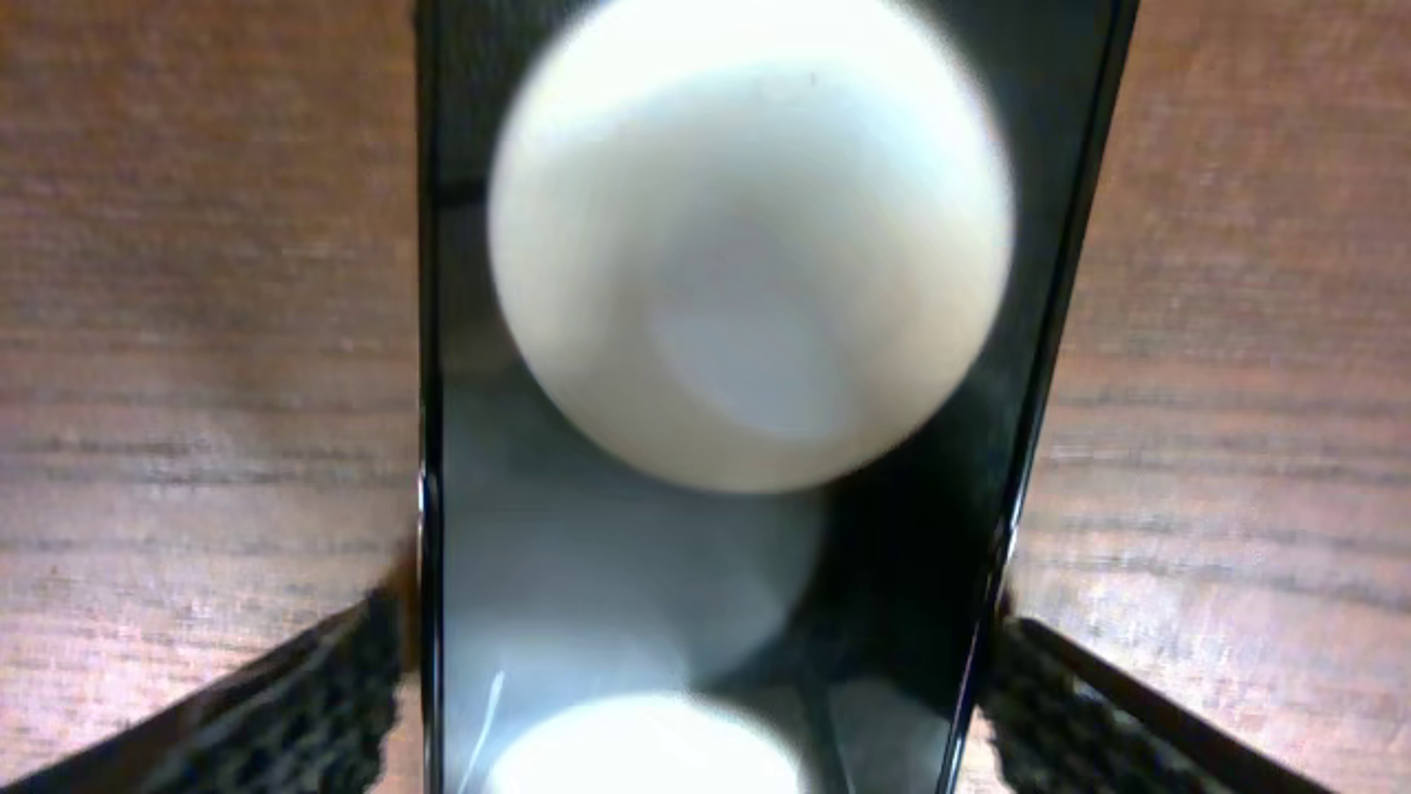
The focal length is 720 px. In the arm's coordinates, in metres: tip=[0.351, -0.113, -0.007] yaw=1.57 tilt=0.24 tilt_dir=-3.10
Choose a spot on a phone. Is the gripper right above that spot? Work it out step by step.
Phone: at (605, 574)
Spot straight below the gripper: (699, 649)
Gap right in the picture ≈ -0.013 m
Gap up in the picture ≈ 0.010 m
Picture right, in the arm's axes = (cos(yaw), sin(yaw)) = (cos(1.57), sin(1.57)) = (0.001, 1.000)
Picture up, in the arm's axes = (-sin(yaw), cos(yaw)) = (-1.000, 0.001)
Move = gap right × picture right + gap up × picture up = -0.013 × (0.001, 1.000) + 0.010 × (-1.000, 0.001) = (-0.010, -0.013) m
Target = tip + move = (0.351, -0.113) + (-0.010, -0.013) = (0.341, -0.126) m
Length of the move = √((-0.010)² + (-0.013)²) = 0.016 m
Lined up (within 0.02 m)? 0.016 < 0.02, so yes
